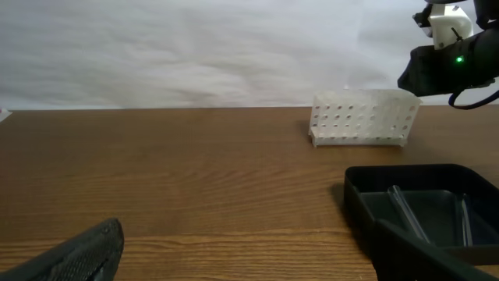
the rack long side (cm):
19.1
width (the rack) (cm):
10.5
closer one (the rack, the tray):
tray
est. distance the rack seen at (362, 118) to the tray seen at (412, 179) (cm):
14.0
